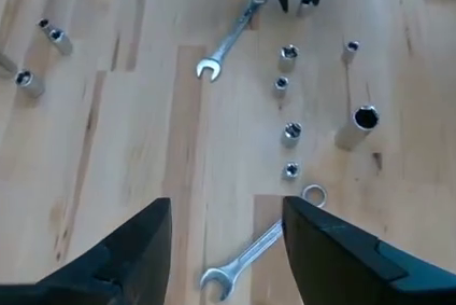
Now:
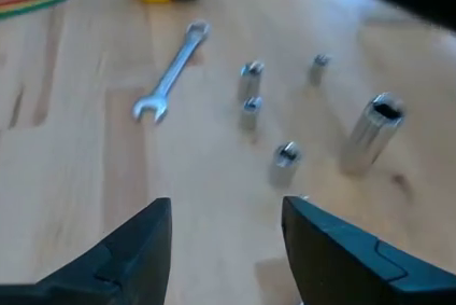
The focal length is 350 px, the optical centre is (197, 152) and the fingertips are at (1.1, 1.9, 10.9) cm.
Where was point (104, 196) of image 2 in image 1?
[170, 133]
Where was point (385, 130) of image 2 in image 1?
[363, 131]
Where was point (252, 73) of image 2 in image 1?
[289, 55]
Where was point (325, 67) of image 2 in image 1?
[355, 51]
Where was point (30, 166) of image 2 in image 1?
[124, 103]
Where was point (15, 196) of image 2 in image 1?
[115, 123]
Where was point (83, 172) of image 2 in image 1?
[158, 113]
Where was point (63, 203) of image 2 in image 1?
[144, 133]
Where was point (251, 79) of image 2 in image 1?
[288, 59]
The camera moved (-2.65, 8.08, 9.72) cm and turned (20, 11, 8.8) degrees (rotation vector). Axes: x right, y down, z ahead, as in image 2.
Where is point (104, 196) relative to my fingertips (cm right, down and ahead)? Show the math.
Match in image 1: (170, 133)
Lens distortion: small
Without the rotation = (170, 133) rotated by (-20, -11, -8.8) degrees = (104, 270)
Shift in y = 270 − 196 = 74 px
Pixels from centre = 270 − 152 = 118 px
Depth = (focal length × move down − pixels from centre × move ahead) / shift = (350 × 8.08 − 118 × 9.72) / 74 = (2828 − 1146.96) / 74 = 1681.04 / 74 = 22.7 cm
Right of the camera = (x − centre x) × depth / focal length = (104 − 197) × 22.7 / 350 = -6.0 cm
Down from the camera = (y − centre y) × depth / focal length = (196 − 152) × 22.7 / 350 = 2.9 cm
From the fingertips = (right, down, depth) − fingertips = (-6.0, 2.9, 22.7) − (1.1, 1.9, 10.9) = (-7.1, 1.0, 11.8) cm
Would the fingertips close on that exact spot? no
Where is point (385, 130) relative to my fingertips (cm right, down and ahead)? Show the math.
Match in image 1: (363, 131)
Lens distortion: small
Without the rotation = (363, 131) rotated by (-20, -11, -8.8) degrees = (294, 233)
Shift in y = 233 − 130 = 103 px
Pixels from centre = 233 − 152 = 81 px
Depth = (focal length × move down − pixels from centre × move ahead) / shift = (350 × 8.08 − 81 × 9.72) / 103 = (2828 − 787.32) / 103 = 2040.68 / 103 = 19.8 cm
Right of the camera = (x − centre x) × depth / focal length = (385 − 197) × 19.8 / 350 = 10.6 cm
Down from the camera = (y − centre y) × depth / focal length = (130 − 152) × 19.8 / 350 = -1.2 cm
From the fingertips = (right, down, depth) − fingertips = (10.6, -1.2, 19.8) − (1.1, 1.9, 10.9) = (9.5, -3.1, 8.9) cm
Would the fingertips close on that exact spot? no
